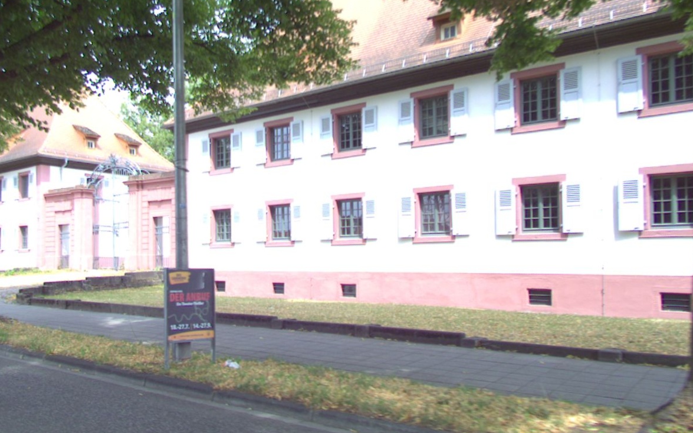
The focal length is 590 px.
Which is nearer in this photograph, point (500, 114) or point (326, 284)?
point (500, 114)

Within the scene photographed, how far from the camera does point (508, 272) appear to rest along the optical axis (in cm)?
1771

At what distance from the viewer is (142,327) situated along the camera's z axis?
10110 millimetres

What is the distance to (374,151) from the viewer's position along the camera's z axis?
66.2 ft

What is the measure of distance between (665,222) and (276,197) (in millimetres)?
12265

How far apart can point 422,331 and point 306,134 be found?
13552mm

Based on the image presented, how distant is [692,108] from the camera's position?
15.8m

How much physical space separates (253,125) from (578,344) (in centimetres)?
1710

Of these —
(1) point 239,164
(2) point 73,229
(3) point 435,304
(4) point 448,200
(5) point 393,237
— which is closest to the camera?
(3) point 435,304

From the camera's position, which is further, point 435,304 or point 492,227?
point 492,227

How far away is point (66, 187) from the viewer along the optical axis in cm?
3041

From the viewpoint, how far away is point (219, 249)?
2370cm

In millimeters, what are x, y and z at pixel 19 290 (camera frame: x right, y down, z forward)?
(-11043, 2415, 18455)

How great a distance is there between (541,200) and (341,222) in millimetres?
6713

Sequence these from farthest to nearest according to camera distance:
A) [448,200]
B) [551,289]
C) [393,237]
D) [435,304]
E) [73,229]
[73,229], [448,200], [393,237], [551,289], [435,304]

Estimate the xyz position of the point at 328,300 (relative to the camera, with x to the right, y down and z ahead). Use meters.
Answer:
(-0.54, 2.41, 17.47)

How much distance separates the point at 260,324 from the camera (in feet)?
35.0

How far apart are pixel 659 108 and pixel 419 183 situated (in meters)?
6.48

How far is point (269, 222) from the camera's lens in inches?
876

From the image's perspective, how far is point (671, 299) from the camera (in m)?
15.8

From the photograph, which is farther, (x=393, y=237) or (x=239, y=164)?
(x=239, y=164)

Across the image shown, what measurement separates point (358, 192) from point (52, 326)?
12.5 metres

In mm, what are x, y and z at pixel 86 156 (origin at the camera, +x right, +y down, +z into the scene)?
(-15505, -3537, 33595)
